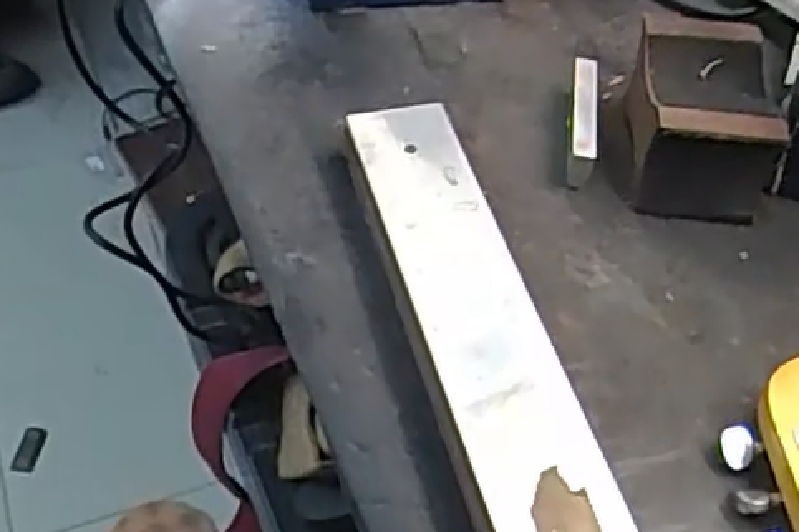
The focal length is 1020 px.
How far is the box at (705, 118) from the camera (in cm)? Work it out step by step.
Edges: (705, 20), (705, 221)
Actual size ~ 10.6 cm
Size in the image = 221 - 20 = 201 px
Depth = focal length * actual size / size in the image = 1020 * 10.6 / 201 = 53.8 cm
